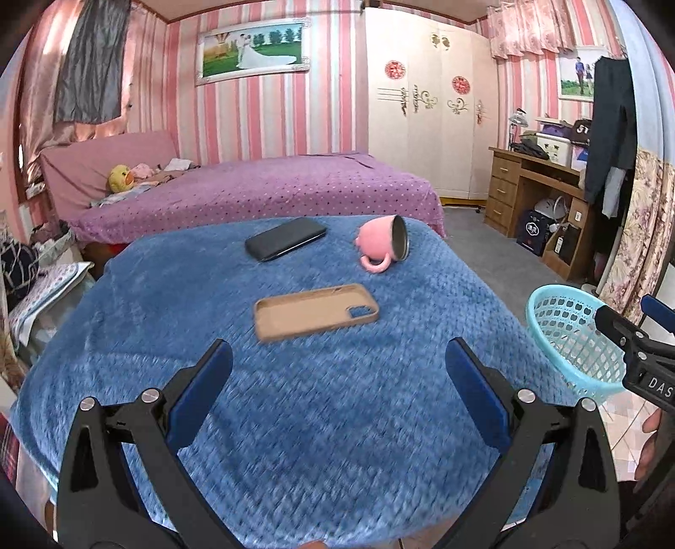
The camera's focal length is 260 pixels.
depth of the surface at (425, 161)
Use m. The camera is 2.40 meters from the surface at (425, 161).
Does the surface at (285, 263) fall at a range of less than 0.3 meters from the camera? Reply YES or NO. NO
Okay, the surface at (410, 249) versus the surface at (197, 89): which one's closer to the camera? The surface at (410, 249), I think.
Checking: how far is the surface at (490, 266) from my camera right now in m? 1.45 meters, roughly.
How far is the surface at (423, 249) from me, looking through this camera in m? It's 0.46 meters away.
